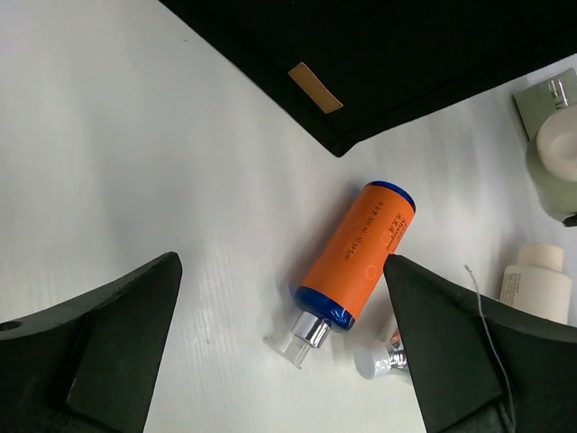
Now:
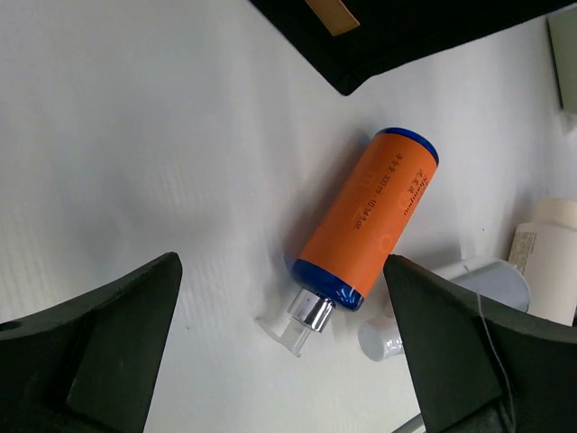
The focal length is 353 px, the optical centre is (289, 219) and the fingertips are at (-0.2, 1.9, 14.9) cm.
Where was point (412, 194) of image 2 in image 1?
[392, 233]
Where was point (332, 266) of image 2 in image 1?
[327, 290]
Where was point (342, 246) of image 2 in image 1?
[335, 274]
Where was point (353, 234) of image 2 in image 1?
[344, 264]
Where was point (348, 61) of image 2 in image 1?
[339, 131]
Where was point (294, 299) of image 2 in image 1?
[296, 321]
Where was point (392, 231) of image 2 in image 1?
[376, 262]
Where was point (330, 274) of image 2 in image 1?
[326, 297]
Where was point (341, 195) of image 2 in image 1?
[335, 234]
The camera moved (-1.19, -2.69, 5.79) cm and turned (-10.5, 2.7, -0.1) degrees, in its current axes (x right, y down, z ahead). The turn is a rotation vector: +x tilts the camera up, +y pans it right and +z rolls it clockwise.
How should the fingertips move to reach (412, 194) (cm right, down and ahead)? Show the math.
Match in image 1: (392, 233)
Lens distortion: small
With the camera's turn undone = (392, 233) rotated by (10.5, -2.7, 0.1) degrees = (375, 168)
Parallax in x = 375 − 412 = -37 px
Pixels from centre = 375 − 289 = 86 px
Depth = (focal length × move right − pixels from centre × move ahead) ÷ parallax = (353 × (-1.19) − 86 × 5.79) ÷ (-37) = (-420.07 − 497.94) ÷ (-37) = -918.01 ÷ (-37) = 24.8 cm
Right of the camera = (x − centre x) × depth ÷ focal length = (412 − 289) × 24.8 ÷ 353 = 8.6 cm
Down from the camera = (y − centre y) × depth ÷ focal length = (194 − 219) × 24.8 ÷ 353 = -1.8 cm
Offset = (right, down, depth) − fingertips = (8.6, -1.8, 24.8) − (-0.2, 1.9, 14.9) = (8.8, -3.7, 9.9) cm
Would closing now pinch that exact spot? no
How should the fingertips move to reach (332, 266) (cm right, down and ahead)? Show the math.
Match in image 1: (327, 290)
Lens distortion: small
With the camera's turn undone = (327, 290) rotated by (10.5, -2.7, 0.1) degrees = (310, 224)
Parallax in y = 224 − 266 = -42 px
Pixels from centre = 224 − 219 = 5 px
Depth = (focal length × move down − pixels from centre × move ahead) ÷ parallax = (353 × (-2.69) − 5 × 5.79) ÷ (-42) = (-949.57 − 28.95) ÷ (-42) = -978.52 ÷ (-42) = 23.3 cm
Right of the camera = (x − centre x) × depth ÷ focal length = (332 − 289) × 23.3 ÷ 353 = 2.8 cm
Down from the camera = (y − centre y) × depth ÷ focal length = (266 − 219) × 23.3 ÷ 353 = 3.1 cm
Offset = (right, down, depth) − fingertips = (2.8, 3.1, 23.3) − (-0.2, 1.9, 14.9) = (3.0, 1.2, 8.4) cm
Would closing now pinch that exact spot? no
